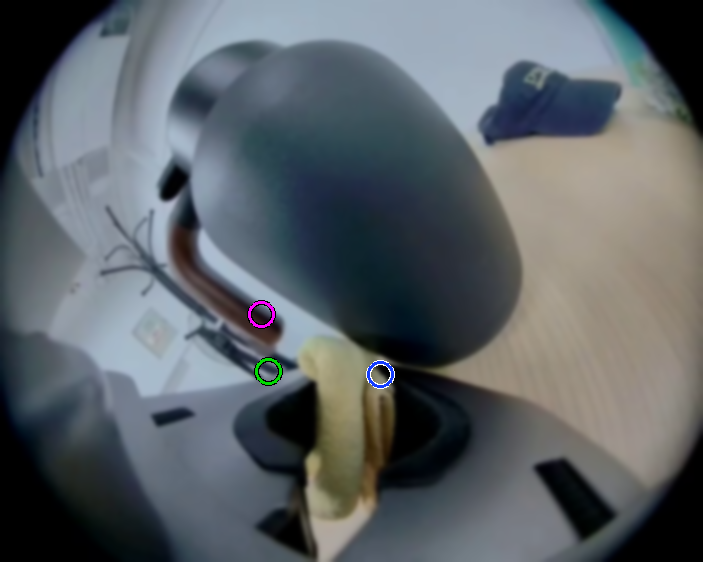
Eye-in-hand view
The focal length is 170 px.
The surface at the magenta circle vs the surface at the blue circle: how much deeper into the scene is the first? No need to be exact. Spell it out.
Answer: Three centimetres.
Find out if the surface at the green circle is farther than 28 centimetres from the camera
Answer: Yes.
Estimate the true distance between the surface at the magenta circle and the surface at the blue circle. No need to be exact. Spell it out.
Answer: Nine centimetres.
